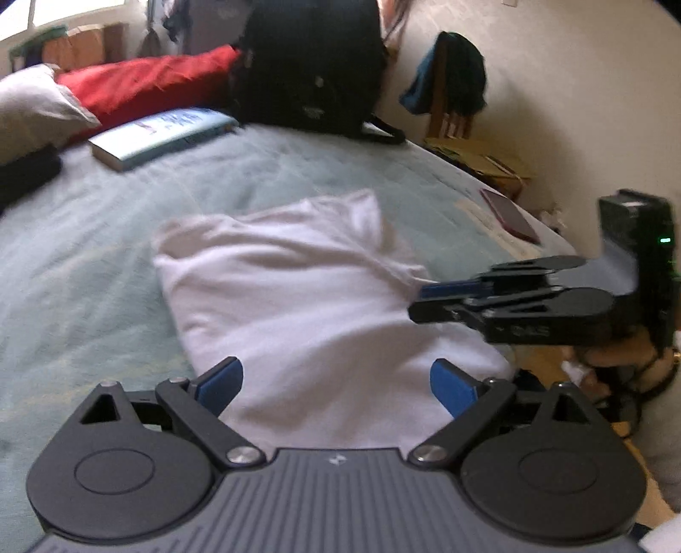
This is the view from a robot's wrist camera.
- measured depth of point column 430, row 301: 8.1 in
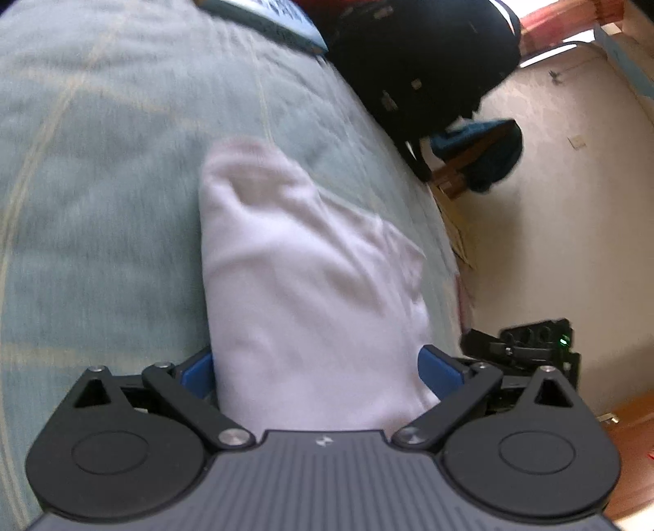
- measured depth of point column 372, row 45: 18.7 in
